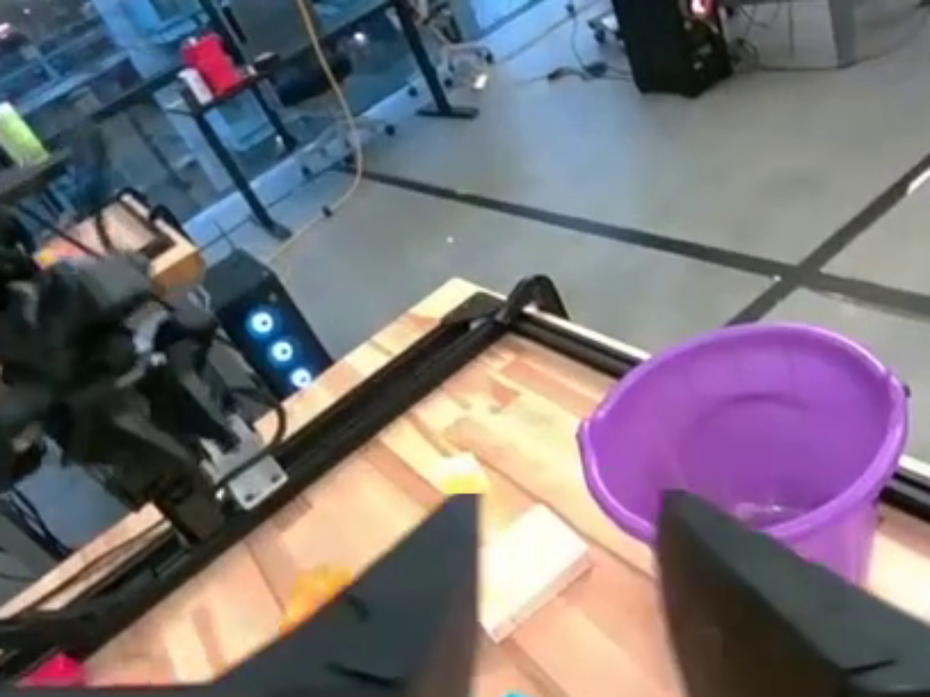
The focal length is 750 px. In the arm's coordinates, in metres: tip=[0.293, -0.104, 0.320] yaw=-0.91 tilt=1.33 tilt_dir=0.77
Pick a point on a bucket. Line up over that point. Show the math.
Bucket: pixel (746, 449)
Where the gripper would land: below the picture
Gap right in the picture ~ 0.034 m
Gap up in the picture ~ 0.307 m
Picture right, in the arm's axes = (cos(yaw), sin(yaw)) = (cos(-0.91), sin(-0.91)) = (0.614, -0.790)
Picture up, in the arm's axes = (-sin(yaw), cos(yaw)) = (0.790, 0.614)
Move = gap right * picture right + gap up * picture up = 0.034 * (0.614, -0.790) + 0.307 * (0.790, 0.614) = (0.263, 0.162) m
Target = tip + move = (0.293, -0.104) + (0.263, 0.162) = (0.556, 0.058) m
Distance to move = sqrt(0.263**2 + 0.162**2) = 0.309 m
Lined up before the move (within 0.02 m)? 0.309 >= 0.02, so no
